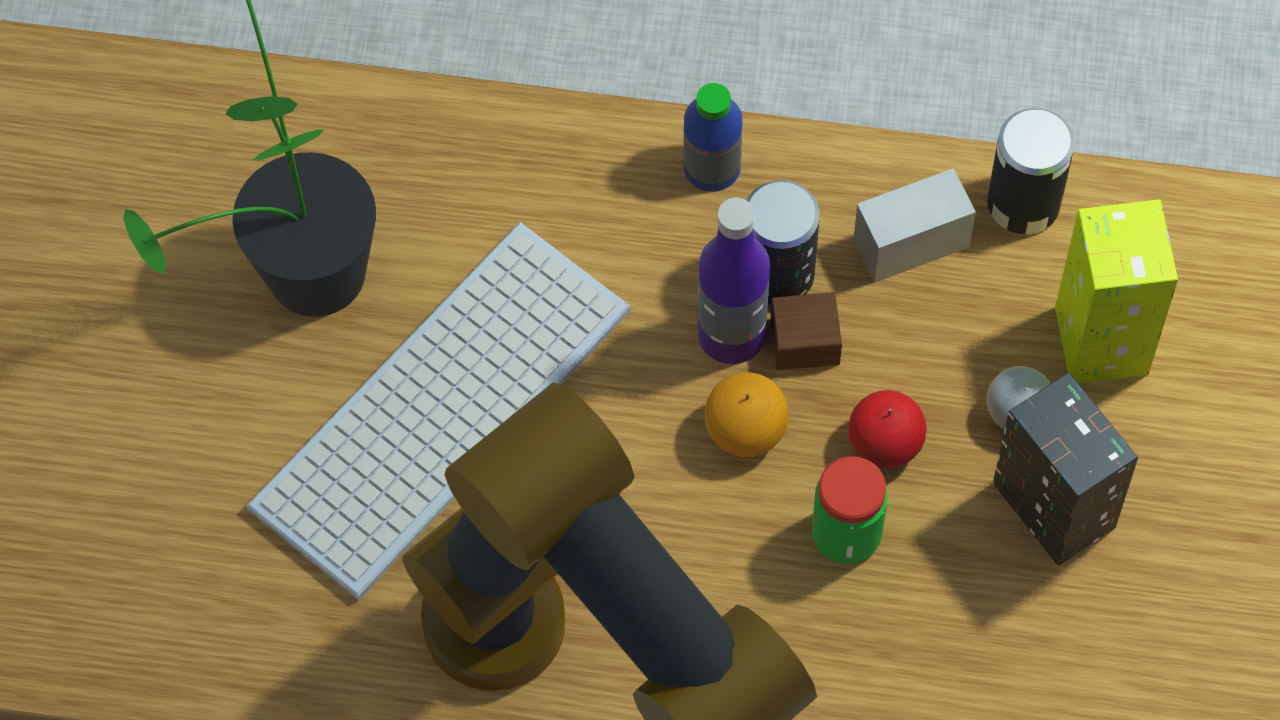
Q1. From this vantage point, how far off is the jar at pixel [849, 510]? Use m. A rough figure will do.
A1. About 2.8 meters.

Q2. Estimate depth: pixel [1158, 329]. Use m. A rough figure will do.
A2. About 2.8 meters.

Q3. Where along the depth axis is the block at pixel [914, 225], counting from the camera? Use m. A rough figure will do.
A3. About 2.9 meters.

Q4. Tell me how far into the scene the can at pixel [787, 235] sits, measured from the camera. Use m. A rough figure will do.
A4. About 2.9 meters.

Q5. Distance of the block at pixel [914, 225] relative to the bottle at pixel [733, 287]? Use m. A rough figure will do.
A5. About 0.2 meters.

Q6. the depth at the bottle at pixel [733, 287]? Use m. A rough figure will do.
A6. About 2.8 meters.

